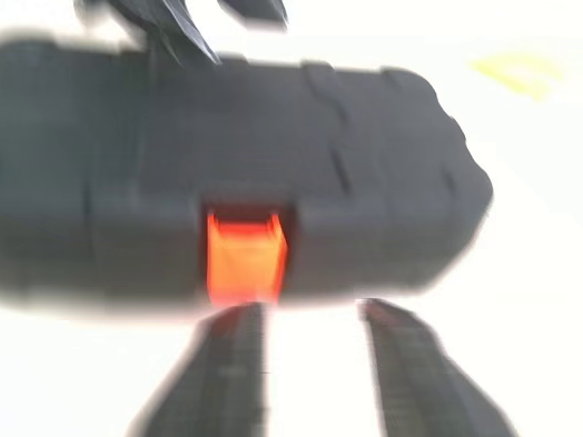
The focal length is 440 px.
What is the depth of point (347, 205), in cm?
18.0
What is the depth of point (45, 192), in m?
0.163
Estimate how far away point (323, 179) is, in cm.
18.7
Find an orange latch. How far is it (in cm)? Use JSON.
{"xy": [246, 250], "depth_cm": 17.5}
